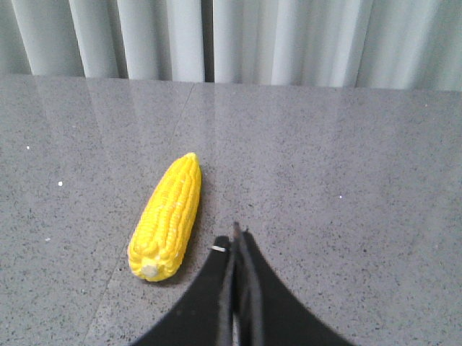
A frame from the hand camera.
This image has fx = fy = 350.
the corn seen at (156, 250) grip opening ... 4.7 centimetres
